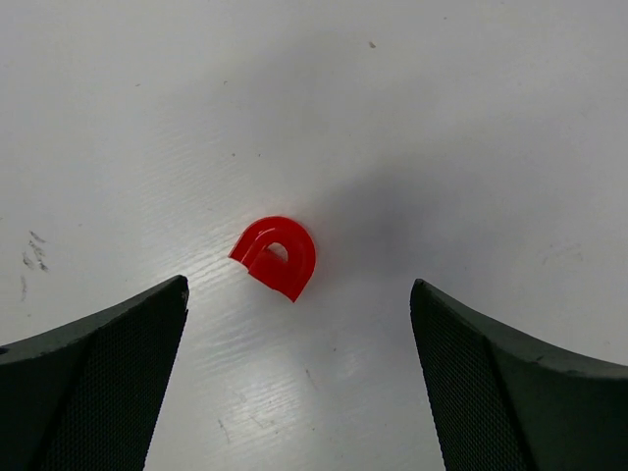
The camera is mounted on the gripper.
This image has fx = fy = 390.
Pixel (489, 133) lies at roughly 23.3 cm from the camera.
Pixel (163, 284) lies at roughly 13.3 cm from the camera.
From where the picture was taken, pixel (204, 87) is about 23.2 cm away.
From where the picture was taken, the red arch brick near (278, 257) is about 22.8 cm away.
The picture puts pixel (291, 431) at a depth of 23.9 cm.
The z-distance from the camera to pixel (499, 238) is 23.5 cm.
